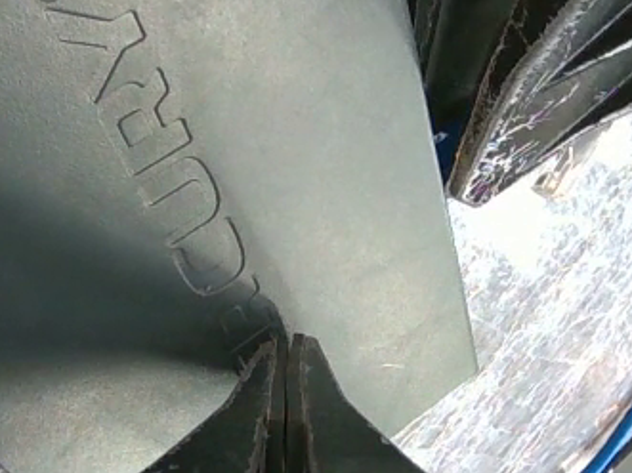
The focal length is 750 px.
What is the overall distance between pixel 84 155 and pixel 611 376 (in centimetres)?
25.7

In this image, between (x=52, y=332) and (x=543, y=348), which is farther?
(x=543, y=348)

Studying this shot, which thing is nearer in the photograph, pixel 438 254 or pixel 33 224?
pixel 33 224

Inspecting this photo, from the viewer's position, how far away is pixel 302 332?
152mm

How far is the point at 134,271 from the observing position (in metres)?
0.12

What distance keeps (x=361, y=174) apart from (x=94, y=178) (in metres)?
0.05

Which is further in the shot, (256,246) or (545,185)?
(545,185)

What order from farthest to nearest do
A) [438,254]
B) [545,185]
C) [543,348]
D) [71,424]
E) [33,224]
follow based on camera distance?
[543,348]
[545,185]
[438,254]
[71,424]
[33,224]

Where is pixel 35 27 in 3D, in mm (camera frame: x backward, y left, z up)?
(-97, 37, 27)

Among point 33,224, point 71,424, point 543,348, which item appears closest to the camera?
point 33,224

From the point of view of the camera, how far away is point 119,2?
10.2 centimetres

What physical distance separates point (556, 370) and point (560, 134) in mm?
147

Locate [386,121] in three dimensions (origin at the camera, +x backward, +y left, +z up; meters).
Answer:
(-0.138, -0.013, 0.021)

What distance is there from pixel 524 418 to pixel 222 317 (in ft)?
0.58

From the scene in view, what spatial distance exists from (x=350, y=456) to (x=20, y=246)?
58 mm

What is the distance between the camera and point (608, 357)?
0.29 meters

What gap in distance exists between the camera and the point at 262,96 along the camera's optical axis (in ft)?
0.40

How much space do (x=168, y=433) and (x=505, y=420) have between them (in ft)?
0.53

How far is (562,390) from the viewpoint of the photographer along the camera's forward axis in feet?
0.93

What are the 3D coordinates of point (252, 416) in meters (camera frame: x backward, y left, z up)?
(-0.101, 0.009, -0.025)

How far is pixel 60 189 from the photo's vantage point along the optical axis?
11.0cm

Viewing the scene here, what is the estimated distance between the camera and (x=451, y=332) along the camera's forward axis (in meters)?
0.18

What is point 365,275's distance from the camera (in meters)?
0.15
